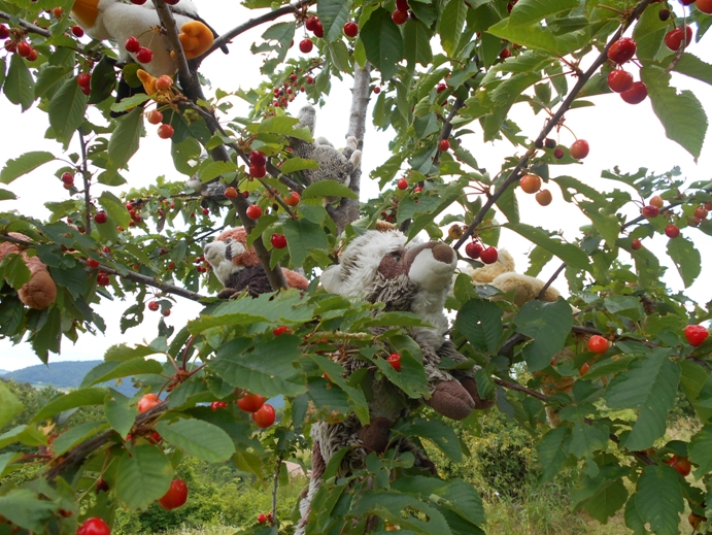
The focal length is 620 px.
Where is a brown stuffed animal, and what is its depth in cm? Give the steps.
Position in the image: (242, 266)
Endpoints: (205, 245), (305, 289)
Size in pixels = sqrt((305 - 205)^2 + (289 - 245)^2) = 109 px
Real size: about 15.8 cm
Distance from the camera = focal length * real size / size in pixels = 620 * 15.8 / 109 = 89.9 cm
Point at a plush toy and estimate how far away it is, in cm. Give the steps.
Position in the image: (521, 297)
Endpoints: (499, 252), (558, 423)
Size in pixels = sqrt((558 - 499)^2 + (423 - 252)^2) = 181 px
Real size: about 25.1 cm
Distance from the camera = focal length * real size / size in pixels = 620 * 25.1 / 181 = 86.0 cm
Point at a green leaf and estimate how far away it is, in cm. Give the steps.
Position in the image: (646, 396)
Endpoints: (635, 449), (656, 348)
Size in pixels = sqrt((656 - 635)^2 + (449 - 348)^2) = 103 px
Real size: about 9.1 cm
Distance from the camera = focal length * real size / size in pixels = 620 * 9.1 / 103 = 54.8 cm
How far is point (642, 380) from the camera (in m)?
0.552
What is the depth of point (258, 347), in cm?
44.1
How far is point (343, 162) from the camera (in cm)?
110.1
